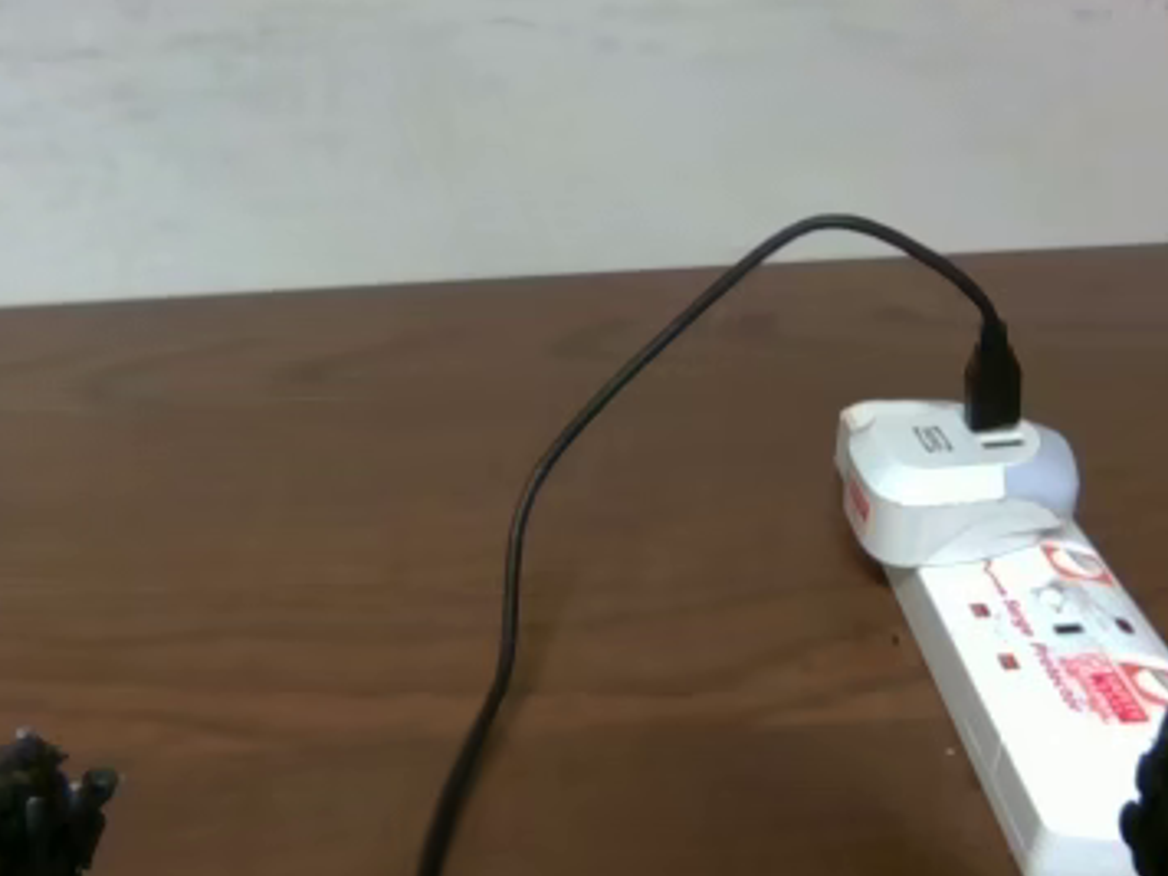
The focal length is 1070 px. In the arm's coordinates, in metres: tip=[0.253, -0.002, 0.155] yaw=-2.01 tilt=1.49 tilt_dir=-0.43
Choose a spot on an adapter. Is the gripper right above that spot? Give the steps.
Adapter: pixel (933, 477)
Going straight down, the gripper lands: below the image
Offset right in the image ≈ 0.102 m
Offset up in the image ≈ 0.217 m
Image right, in the arm's axes = (cos(yaw), sin(yaw)) = (cos(-2.01), sin(-2.01)) = (-0.425, -0.905)
Image up, in the arm's axes = (-sin(yaw), cos(yaw)) = (0.905, -0.425)
Move = offset right · image right + offset up · image up = 0.102 · (-0.425, -0.905) + 0.217 · (0.905, -0.425) = (0.153, -0.185) m
Goal = tip + move = (0.253, -0.002) + (0.153, -0.185) = (0.406, -0.187) m
Distance to move = √(0.153² + (-0.185)²) = 0.240 m
Lined up (within 0.02 m)? 0.240 ≥ 0.02, so no
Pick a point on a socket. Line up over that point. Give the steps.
Socket: pixel (1031, 670)
Going straight down, the gripper lands: below the image
Offset right in the image ≈ 0.118 m
Offset up in the image ≈ 0.161 m
Image right, in the arm's axes = (cos(yaw), sin(yaw)) = (cos(-2.01), sin(-2.01)) = (-0.425, -0.905)
Image up, in the arm's axes = (-sin(yaw), cos(yaw)) = (0.905, -0.425)
Move = offset right · image right + offset up · image up = 0.118 · (-0.425, -0.905) + 0.161 · (0.905, -0.425) = (0.096, -0.175) m
Goal = tip + move = (0.253, -0.002) + (0.096, -0.175) = (0.349, -0.177) m
Distance to move = √(0.096² + (-0.175)²) = 0.200 m
Lined up already (within 0.02 m)? 0.200 ≥ 0.02, so no
